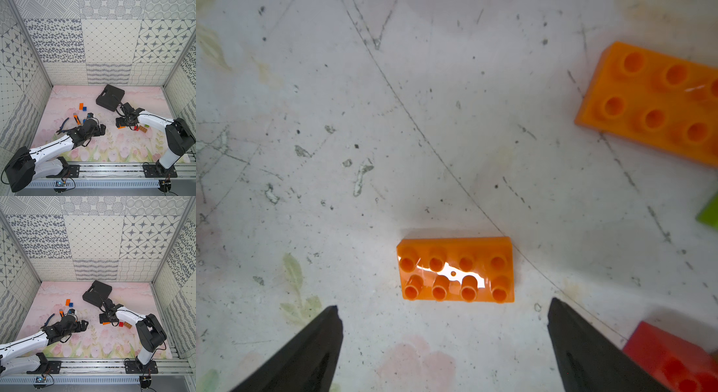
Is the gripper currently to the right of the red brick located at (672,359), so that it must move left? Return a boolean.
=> False
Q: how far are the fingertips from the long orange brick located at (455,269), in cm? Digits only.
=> 2.7
